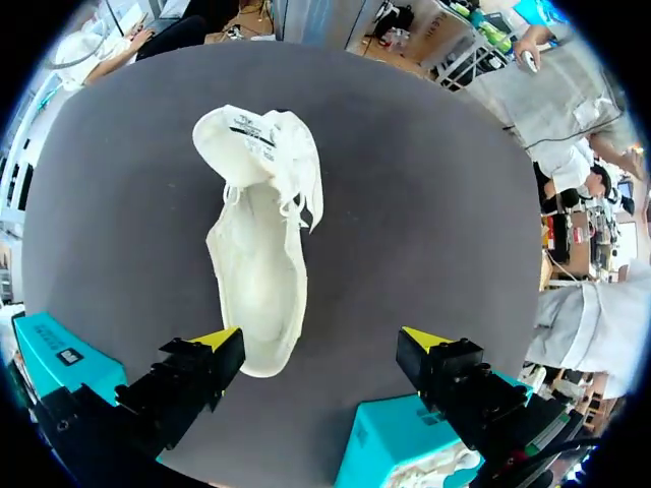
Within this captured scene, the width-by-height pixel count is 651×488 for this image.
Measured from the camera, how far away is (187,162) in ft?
0.80

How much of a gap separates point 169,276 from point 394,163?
0.37 meters

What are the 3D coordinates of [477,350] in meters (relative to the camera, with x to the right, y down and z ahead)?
(0.060, 0.039, 0.061)

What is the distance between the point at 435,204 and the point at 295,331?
287 mm

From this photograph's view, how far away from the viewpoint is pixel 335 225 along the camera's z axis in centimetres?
28.0

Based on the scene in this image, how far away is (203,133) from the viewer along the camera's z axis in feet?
0.34

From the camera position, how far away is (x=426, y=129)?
0.32 meters

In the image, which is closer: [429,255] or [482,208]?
[429,255]

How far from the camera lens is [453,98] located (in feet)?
1.14

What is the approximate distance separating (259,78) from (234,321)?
36.5 cm

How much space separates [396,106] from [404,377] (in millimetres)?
470

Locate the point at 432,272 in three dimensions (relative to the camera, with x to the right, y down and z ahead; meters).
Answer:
(0.172, 0.038, 0.306)

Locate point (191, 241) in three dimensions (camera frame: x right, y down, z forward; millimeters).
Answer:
(-173, -10, 245)

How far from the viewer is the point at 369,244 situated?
0.29 meters

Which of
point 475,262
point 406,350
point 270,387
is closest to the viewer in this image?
point 406,350

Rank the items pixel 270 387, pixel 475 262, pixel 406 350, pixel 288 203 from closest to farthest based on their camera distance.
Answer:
pixel 406 350, pixel 288 203, pixel 270 387, pixel 475 262

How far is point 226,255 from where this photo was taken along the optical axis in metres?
0.17

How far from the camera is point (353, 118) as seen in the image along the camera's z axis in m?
0.29

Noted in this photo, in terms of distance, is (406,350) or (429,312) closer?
(406,350)

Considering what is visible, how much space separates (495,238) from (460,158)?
0.597ft

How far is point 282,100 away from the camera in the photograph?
0.895ft

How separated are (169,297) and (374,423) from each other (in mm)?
336

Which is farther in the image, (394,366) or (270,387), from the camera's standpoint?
(394,366)
